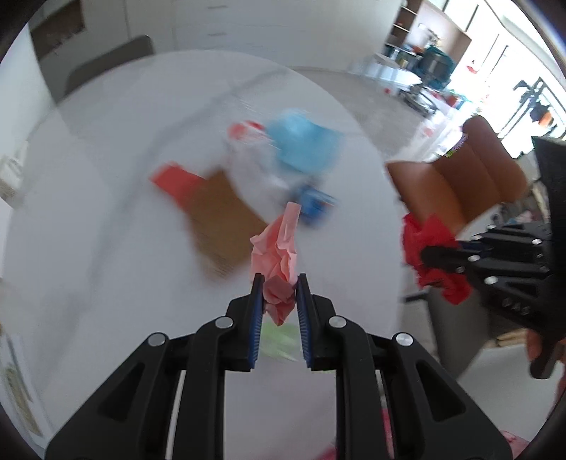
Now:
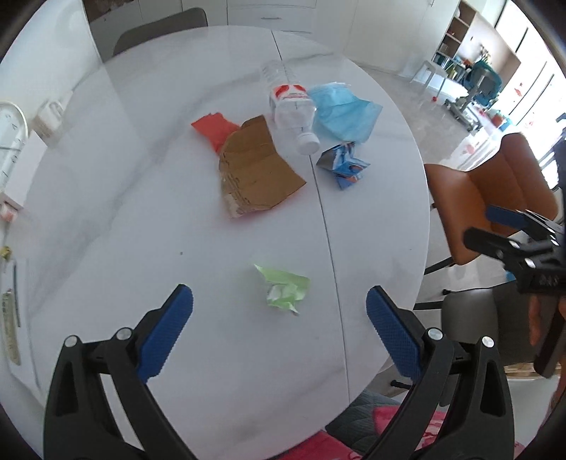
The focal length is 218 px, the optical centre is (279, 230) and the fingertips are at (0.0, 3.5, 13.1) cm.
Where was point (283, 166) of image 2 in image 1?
[250, 215]
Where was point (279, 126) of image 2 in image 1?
[240, 171]
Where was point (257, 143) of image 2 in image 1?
[221, 195]
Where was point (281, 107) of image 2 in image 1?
[240, 151]
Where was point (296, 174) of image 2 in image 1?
[264, 222]
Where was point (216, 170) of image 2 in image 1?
[185, 228]
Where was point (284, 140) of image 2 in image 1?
[247, 186]
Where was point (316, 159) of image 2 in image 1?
[282, 201]
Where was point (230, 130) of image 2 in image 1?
[192, 183]
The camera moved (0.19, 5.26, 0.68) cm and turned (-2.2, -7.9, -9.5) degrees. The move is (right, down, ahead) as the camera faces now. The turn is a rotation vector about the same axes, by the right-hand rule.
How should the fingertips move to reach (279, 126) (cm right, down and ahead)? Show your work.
In image 1: (240, 171)
Lens distortion: too large to triangulate
Depth by eye ≈ 30.9 cm
Right of the camera ≈ 0.0 cm
Down from the camera ≈ -16.0 cm
Offset = (right, down, depth) - fingertips = (0.0, -16.0, 30.9) - (0.0, 3.5, 13.1) = (0.0, -19.5, 17.8) cm
Between the fingers? no
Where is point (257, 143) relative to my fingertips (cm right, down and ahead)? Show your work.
In image 1: (221, 195)
Lens distortion: too large to triangulate
Depth by eye ≈ 28.3 cm
Right of the camera ≈ -3.1 cm
Down from the camera ≈ -12.1 cm
Offset = (right, down, depth) - fingertips = (-3.1, -12.1, 28.3) - (0.0, 3.5, 13.1) = (-3.1, -15.6, 15.2) cm
Between the fingers? no
